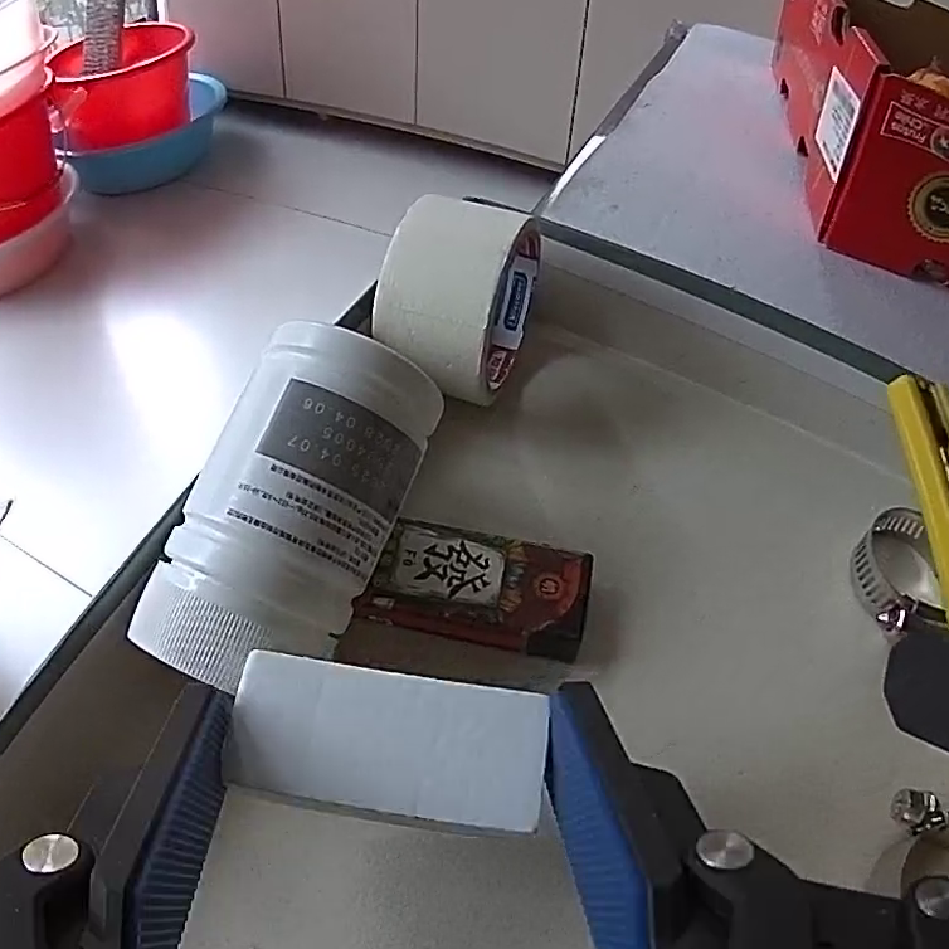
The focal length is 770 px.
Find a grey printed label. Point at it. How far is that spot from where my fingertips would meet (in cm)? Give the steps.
Where the fingertips would meet: at (383, 710), depth: about 13.1 cm
Grey printed label: at (296, 501), depth: about 13.3 cm
Ahead = object depth - fingertip depth = 13.3 - 13.1 = 0.2 cm
Right of the fingertips: about -1.5 cm
Down from the fingertips: about -3.6 cm
Distance = sqrt(ahead^2 + right^2 + down^2) = sqrt(0.2^2 + (-1.5)^2 + (-3.6)^2) = 3.9 cm
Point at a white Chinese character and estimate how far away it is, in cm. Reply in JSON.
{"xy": [481, 583], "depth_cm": 16.4}
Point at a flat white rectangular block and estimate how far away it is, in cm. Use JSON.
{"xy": [393, 754], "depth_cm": 11.1}
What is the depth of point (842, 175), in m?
0.253
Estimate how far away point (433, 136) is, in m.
1.273
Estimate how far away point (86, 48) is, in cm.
112.9
